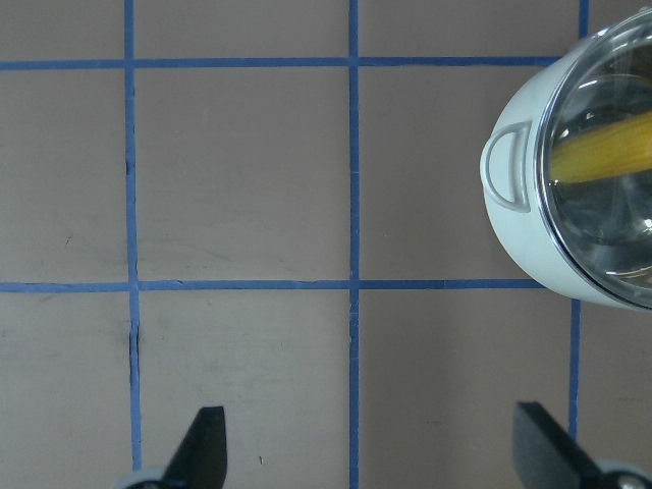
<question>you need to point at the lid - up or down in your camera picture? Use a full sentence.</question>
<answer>In the wrist camera frame, the gripper points at the lid by going up.</answer>
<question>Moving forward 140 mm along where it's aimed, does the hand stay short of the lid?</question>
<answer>yes</answer>
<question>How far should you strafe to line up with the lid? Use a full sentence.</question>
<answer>The left/right displacement of the lid relative to the tool tip is 223 mm right.</answer>
